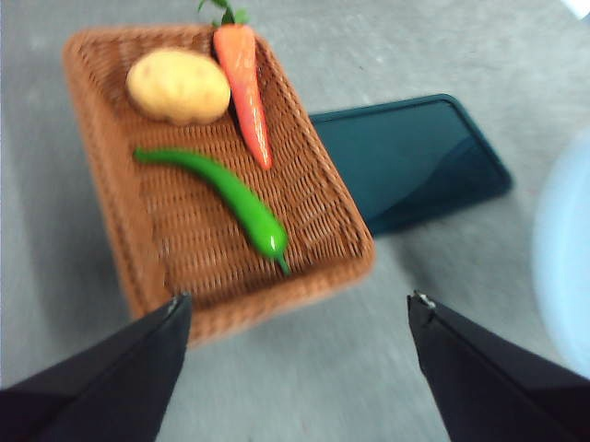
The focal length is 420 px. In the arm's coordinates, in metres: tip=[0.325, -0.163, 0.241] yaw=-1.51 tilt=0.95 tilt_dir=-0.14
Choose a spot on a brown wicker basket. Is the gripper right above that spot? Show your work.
Brown wicker basket: pixel (102, 193)
Going straight down, the gripper lands at: (225, 412)
Error right in the picture: about -0.109 m
Error up in the picture: about 0.134 m
Picture right, in the arm's axes = (cos(yaw), sin(yaw)) = (cos(-1.51), sin(-1.51)) = (0.061, -0.998)
Picture up, in the arm's axes = (-sin(yaw), cos(yaw)) = (0.998, 0.061)
Move = error right * picture right + error up * picture up = -0.109 * (0.061, -0.998) + 0.134 * (0.998, 0.061) = (0.127, 0.117) m
Target = tip + move = (0.325, -0.163) + (0.127, 0.117) = (0.452, -0.046) m
Distance to move = sqrt(0.127^2 + 0.117^2) = 0.173 m
Lined up (within 0.02 m)? 0.173 >= 0.02, so no
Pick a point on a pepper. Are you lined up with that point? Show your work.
Pepper: pixel (231, 195)
Going straight down, the gripper lands at: (225, 412)
Error right in the picture: about -0.015 m
Error up in the picture: about 0.166 m
Picture right, in the arm's axes = (cos(yaw), sin(yaw)) = (cos(-1.51), sin(-1.51)) = (0.061, -0.998)
Picture up, in the arm's axes = (-sin(yaw), cos(yaw)) = (0.998, 0.061)
Move = error right * picture right + error up * picture up = -0.015 * (0.061, -0.998) + 0.166 * (0.998, 0.061) = (0.165, 0.025) m
Target = tip + move = (0.325, -0.163) + (0.165, 0.025) = (0.490, -0.138) m
Distance to move = sqrt(0.165^2 + 0.025^2) = 0.167 m
Lined up (within 0.02 m)? 0.167 >= 0.02, so no
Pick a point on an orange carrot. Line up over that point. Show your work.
Orange carrot: pixel (246, 77)
Going straight down, the gripper lands at: (225, 412)
Error right in the picture: about -0.014 m (as if seen from straight overhead; perspective puts the point's pixel right of the landing spot)
Error up in the picture: about 0.289 m
Picture right, in the arm's axes = (cos(yaw), sin(yaw)) = (cos(-1.51), sin(-1.51)) = (0.061, -0.998)
Picture up, in the arm's axes = (-sin(yaw), cos(yaw)) = (0.998, 0.061)
Move = error right * picture right + error up * picture up = -0.014 * (0.061, -0.998) + 0.289 * (0.998, 0.061) = (0.288, 0.032) m
Target = tip + move = (0.325, -0.163) + (0.288, 0.032) = (0.613, -0.131) m
Distance to move = sqrt(0.288^2 + 0.032^2) = 0.290 m
Lined up already (within 0.02 m)? 0.290 >= 0.02, so no
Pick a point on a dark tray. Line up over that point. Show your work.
Dark tray: pixel (406, 161)
Going straight down, the gripper lands at: (225, 412)
Error right in the picture: about 0.185 m
Error up in the picture: about 0.276 m
Picture right, in the arm's axes = (cos(yaw), sin(yaw)) = (cos(-1.51), sin(-1.51)) = (0.061, -0.998)
Picture up, in the arm's axes = (-sin(yaw), cos(yaw)) = (0.998, 0.061)
Move = error right * picture right + error up * picture up = 0.185 * (0.061, -0.998) + 0.276 * (0.998, 0.061) = (0.287, -0.168) m
Target = tip + move = (0.325, -0.163) + (0.287, -0.168) = (0.612, -0.331) m
Distance to move = sqrt(0.287^2 + (-0.168)^2) = 0.333 m
Lined up already (within 0.02 m)? 0.333 >= 0.02, so no
